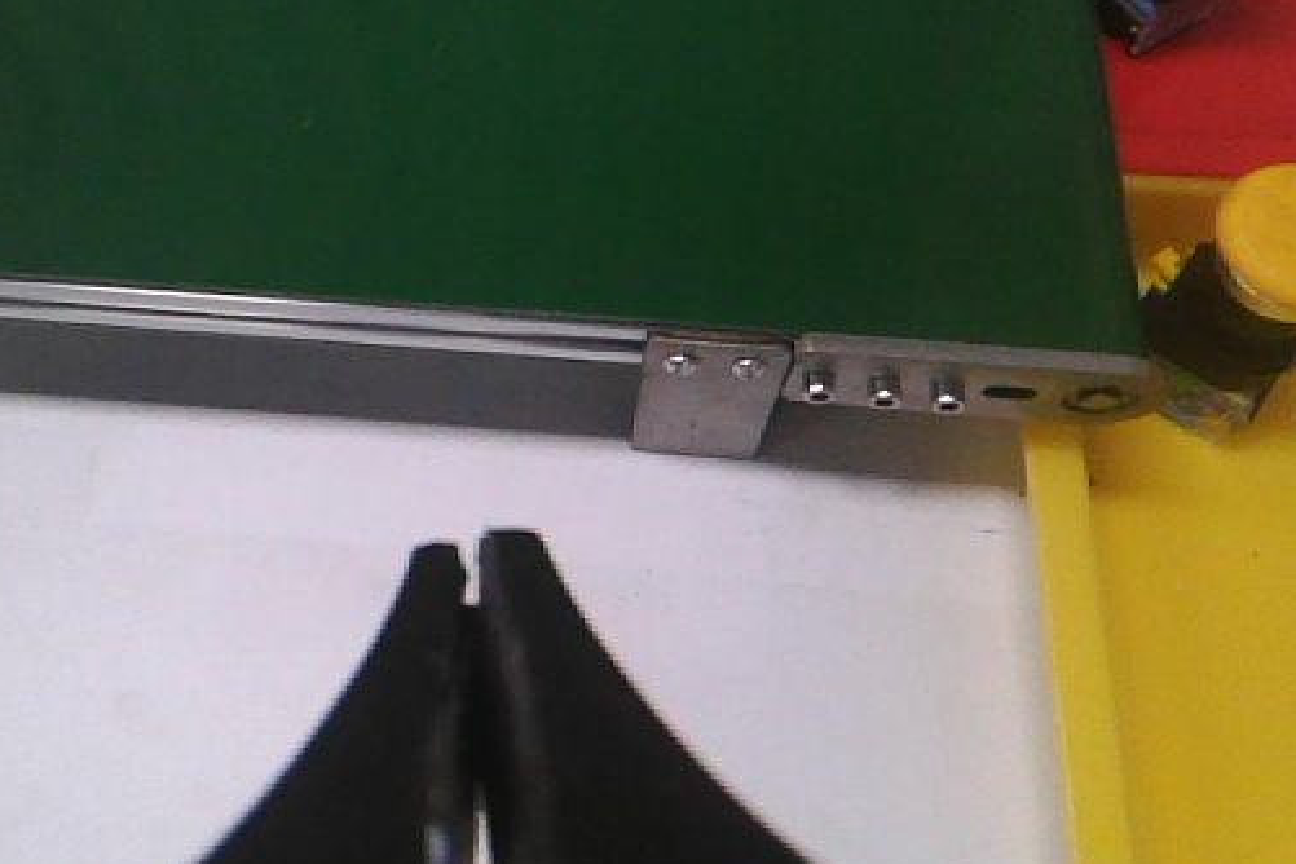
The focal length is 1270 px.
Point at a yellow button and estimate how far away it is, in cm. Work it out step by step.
Position in the image: (1258, 218)
Endpoints: (1258, 172), (1258, 311)
Span in the image = 311 − 172 = 139 px
Physical span ≈ 3.2 cm
Depth = focal length × physical span / span in the image = 1270 × 3.2 / 139 = 29.2 cm
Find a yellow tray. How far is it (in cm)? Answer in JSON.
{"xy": [1165, 529], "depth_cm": 33.1}
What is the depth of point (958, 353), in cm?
28.2
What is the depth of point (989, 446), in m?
0.34
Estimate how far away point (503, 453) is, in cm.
35.1
